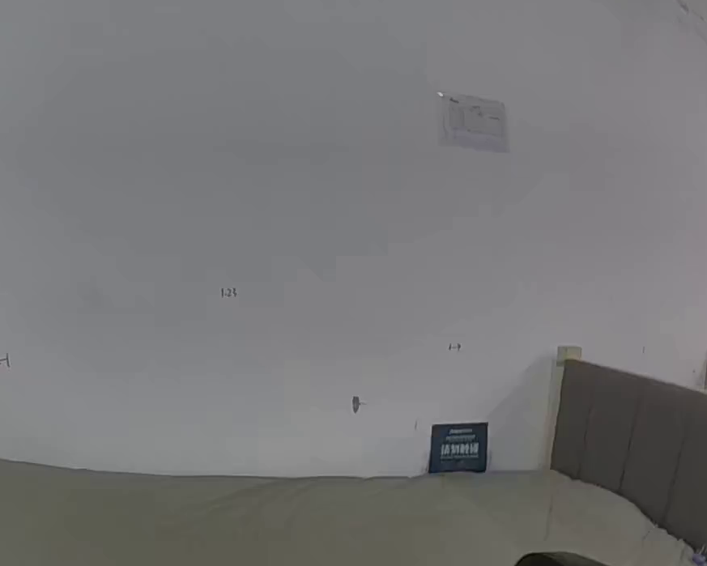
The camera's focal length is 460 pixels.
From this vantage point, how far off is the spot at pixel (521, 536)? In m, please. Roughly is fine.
Around 0.78 metres.
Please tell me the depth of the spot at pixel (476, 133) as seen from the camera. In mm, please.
Around 1278 millimetres.
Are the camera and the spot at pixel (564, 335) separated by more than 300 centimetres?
No.
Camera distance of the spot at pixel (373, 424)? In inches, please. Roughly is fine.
Around 46 inches.
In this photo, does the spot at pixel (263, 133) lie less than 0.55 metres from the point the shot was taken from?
No.
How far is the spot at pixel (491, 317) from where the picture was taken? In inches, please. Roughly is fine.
Around 50 inches.
